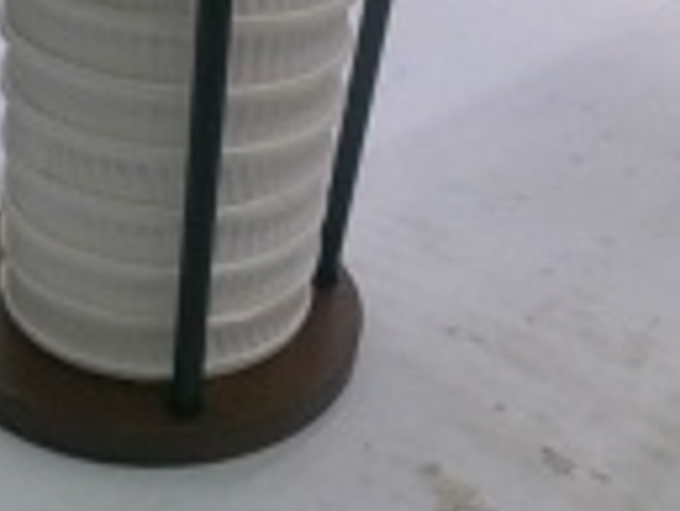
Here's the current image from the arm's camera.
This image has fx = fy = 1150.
Of the spot at pixel x=366, y=434 and the spot at pixel x=519, y=260, the shallower in depth is the spot at pixel x=366, y=434.
Of the spot at pixel x=371, y=308 and the spot at pixel x=213, y=181, the shallower in depth is the spot at pixel x=213, y=181.
Of the spot at pixel x=2, y=313 and the spot at pixel x=144, y=192, the shallower in depth is the spot at pixel x=144, y=192.
The Euclidean distance from the spot at pixel x=366, y=434 to the spot at pixel x=371, y=308 measures 5.2 cm.
The depth of the spot at pixel x=55, y=439 is 24.9 cm.
The real-world distance between the spot at pixel x=2, y=313 and the spot at pixel x=519, y=260 is approximately 15.7 cm.
